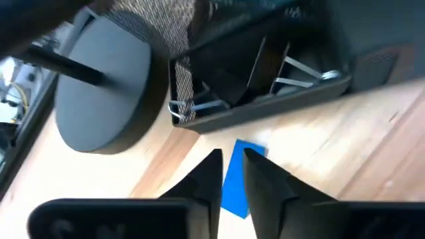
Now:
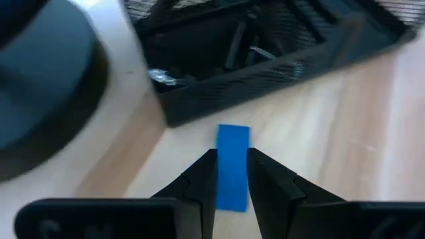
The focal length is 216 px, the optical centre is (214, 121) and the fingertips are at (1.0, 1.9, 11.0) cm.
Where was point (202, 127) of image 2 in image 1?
[225, 137]
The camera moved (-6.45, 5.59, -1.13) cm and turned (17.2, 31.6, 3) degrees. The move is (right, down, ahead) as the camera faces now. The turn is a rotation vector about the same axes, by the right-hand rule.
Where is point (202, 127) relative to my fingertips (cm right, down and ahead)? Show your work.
In image 1: (225, 137)
Lens distortion: small
With the camera's turn undone = (225, 137) rotated by (-17.2, -31.6, -3) degrees = (94, 218)
Disparity in x = 94 − 202 = -108 px
Pixels from centre = 94 − 214 = -120 px
Depth = (focal length × move right − pixels from centre × move ahead) / disparity = (216 × (-6.45) − (-120) × (-1.13)) / (-108) = (-1393.2 − 135.6) / (-108) = -1528.8 / (-108) = 14.2 cm
Right of the camera = (x − centre x) × depth / focal length = (202 − 214) × 14.2 / 216 = -0.8 cm
Down from the camera = (y − centre y) × depth / focal length = (127 − 121) × 14.2 / 216 = 0.4 cm
Offset = (right, down, depth) − fingertips = (-0.8, 0.4, 14.2) − (1.0, 1.9, 11.0) = (-1.8, -1.5, 3.2) cm
If I closed now, would that point be between the fingertips? no
